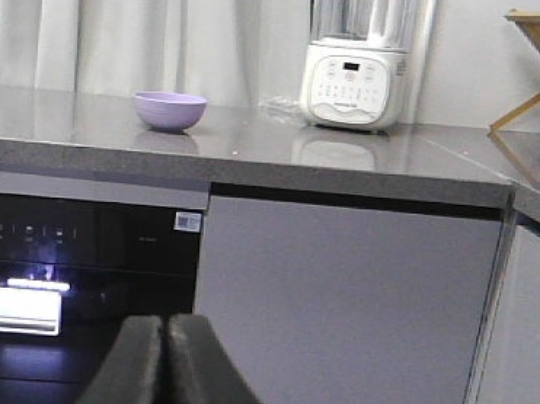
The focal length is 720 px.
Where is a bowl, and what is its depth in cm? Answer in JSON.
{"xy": [171, 111], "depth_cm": 122.6}
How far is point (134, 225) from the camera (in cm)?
113.3
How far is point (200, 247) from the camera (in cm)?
114.5
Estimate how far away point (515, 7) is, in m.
1.636
